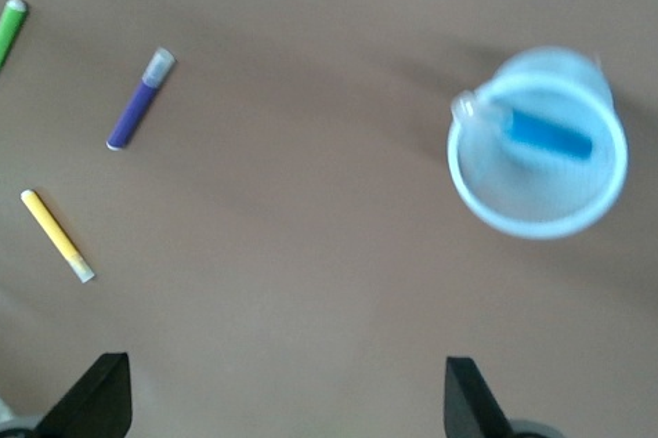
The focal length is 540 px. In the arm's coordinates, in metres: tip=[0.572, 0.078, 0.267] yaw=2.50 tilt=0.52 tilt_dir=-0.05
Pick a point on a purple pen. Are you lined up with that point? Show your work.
Purple pen: pixel (161, 65)
Spot straight below the gripper: (467, 126)
Gap right in the image ≈ -0.274 m
Gap up in the image ≈ 0.026 m
Image right, in the arm's axes = (cos(yaw), sin(yaw)) = (cos(2.50), sin(2.50)) = (-0.801, 0.598)
Image up, in the arm's axes = (-sin(yaw), cos(yaw)) = (-0.598, -0.801)
Move = gap right · image right + gap up · image up = -0.274 · (-0.801, 0.598) + 0.026 · (-0.598, -0.801) = (0.204, -0.185) m
Target = tip + move = (0.572, 0.078) + (0.204, -0.185) = (0.776, -0.107) m
Length of the move = √(0.204² + (-0.185)²) = 0.275 m
Lined up (within 0.02 m)? 0.275 ≥ 0.02, so no
